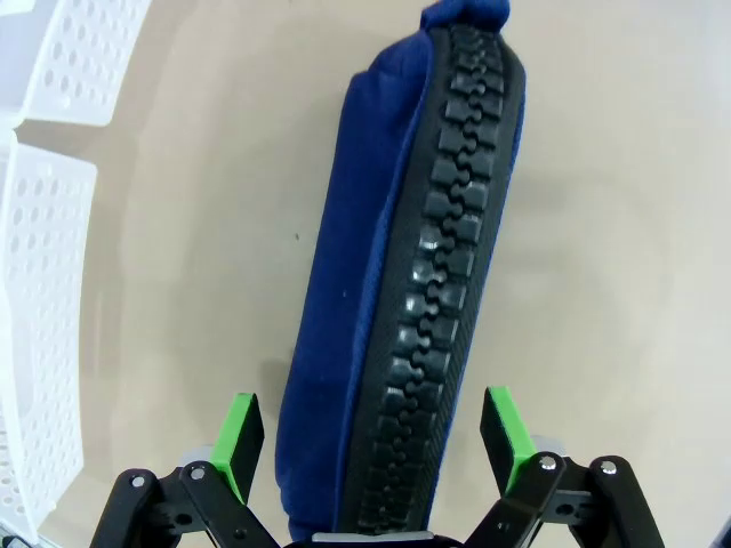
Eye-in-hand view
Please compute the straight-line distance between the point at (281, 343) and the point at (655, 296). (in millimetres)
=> Roughly 199 millimetres in a straight line.
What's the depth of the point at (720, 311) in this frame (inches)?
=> About 7.4 inches from the camera.
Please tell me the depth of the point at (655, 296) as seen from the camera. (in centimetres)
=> Approximately 18.7 centimetres.
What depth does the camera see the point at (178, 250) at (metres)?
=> Maybe 0.189 metres.
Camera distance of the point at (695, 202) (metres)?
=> Maybe 0.178 metres.
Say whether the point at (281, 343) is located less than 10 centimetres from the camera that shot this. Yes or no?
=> No
